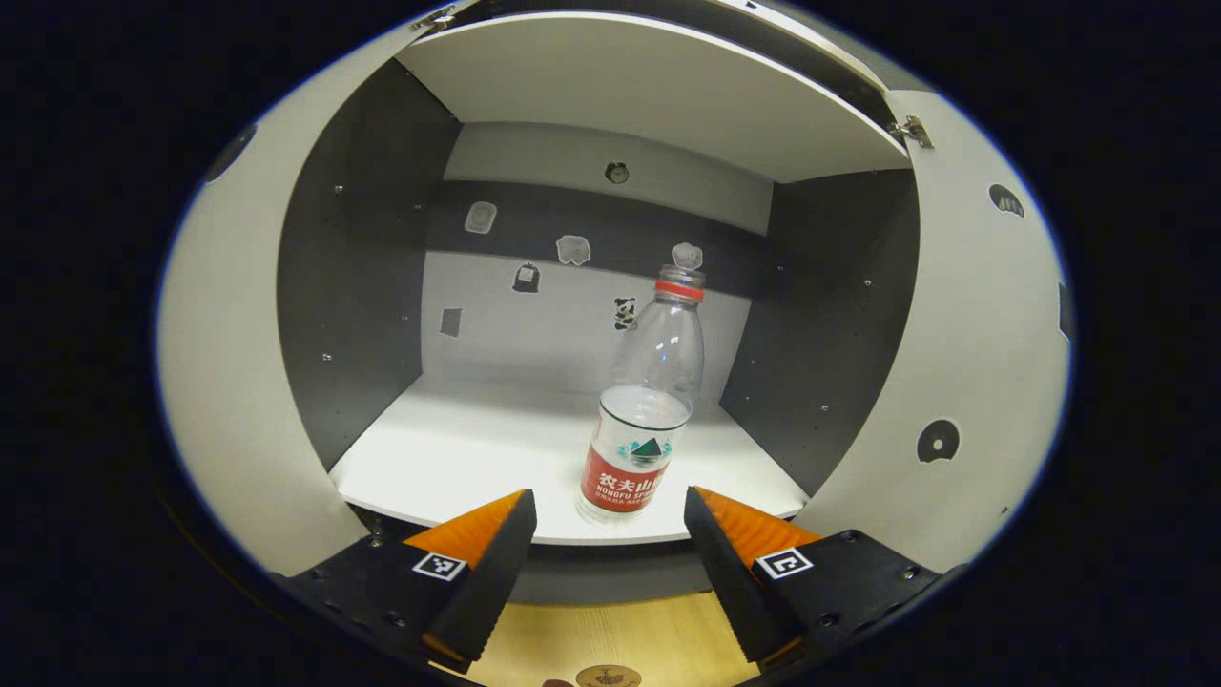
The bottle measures 2 inches across.
